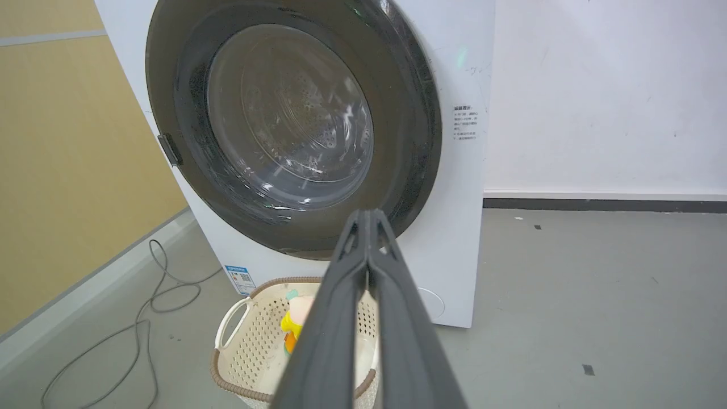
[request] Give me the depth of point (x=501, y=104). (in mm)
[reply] 800mm
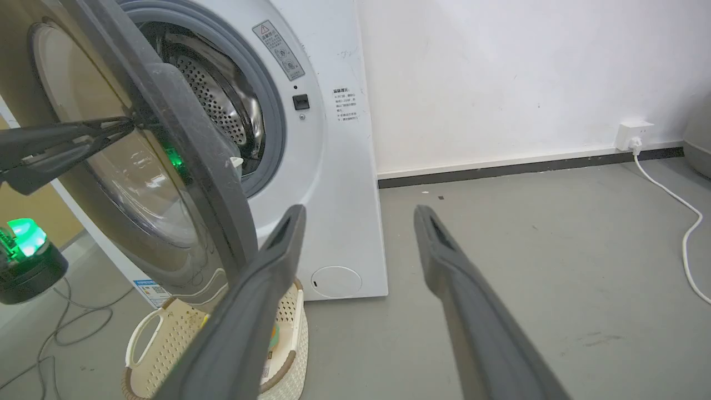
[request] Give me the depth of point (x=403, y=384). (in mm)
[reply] 497mm
